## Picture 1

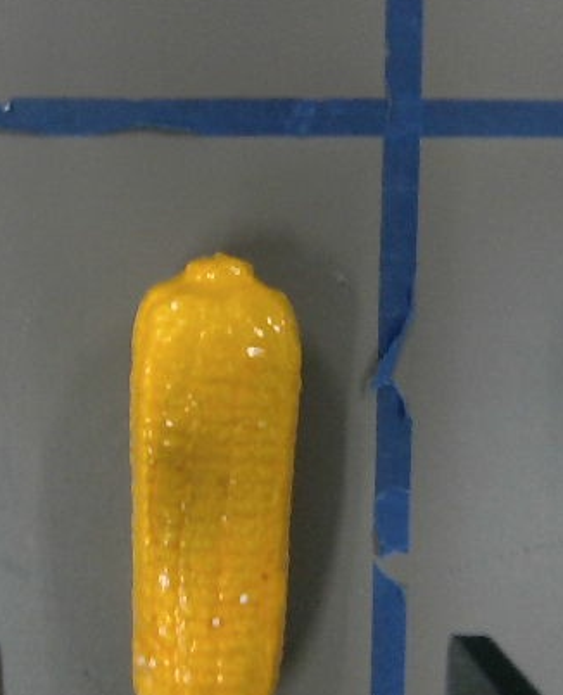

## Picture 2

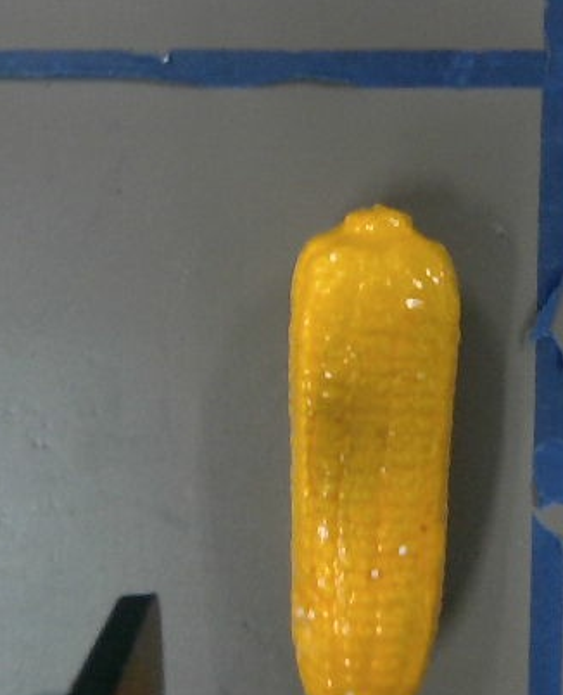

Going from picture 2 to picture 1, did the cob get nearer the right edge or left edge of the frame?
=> Left edge
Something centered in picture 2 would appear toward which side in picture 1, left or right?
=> Left
